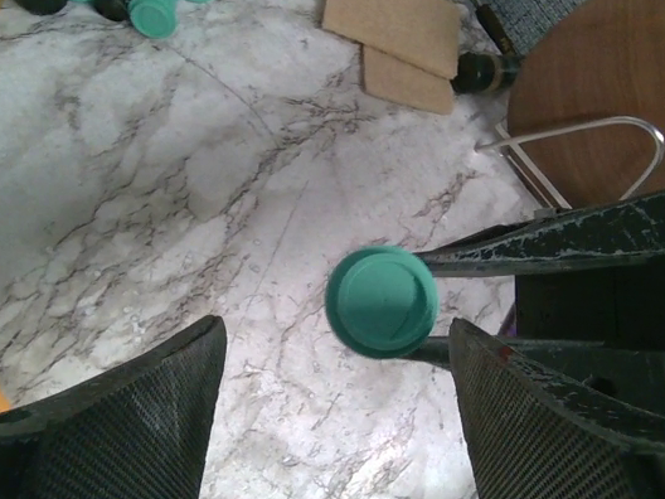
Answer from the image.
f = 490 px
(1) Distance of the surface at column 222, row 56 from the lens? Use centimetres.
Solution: The surface at column 222, row 56 sits about 43.6 cm away.
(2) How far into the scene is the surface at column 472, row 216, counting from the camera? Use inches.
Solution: It's roughly 19.5 in from the lens.
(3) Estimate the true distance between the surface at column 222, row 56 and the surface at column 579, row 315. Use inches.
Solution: It comes to 14.5 in.
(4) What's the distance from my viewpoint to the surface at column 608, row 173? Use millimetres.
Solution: Somewhere near 458 mm.
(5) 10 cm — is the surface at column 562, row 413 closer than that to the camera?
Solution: Yes
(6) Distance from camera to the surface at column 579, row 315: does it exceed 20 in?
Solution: No
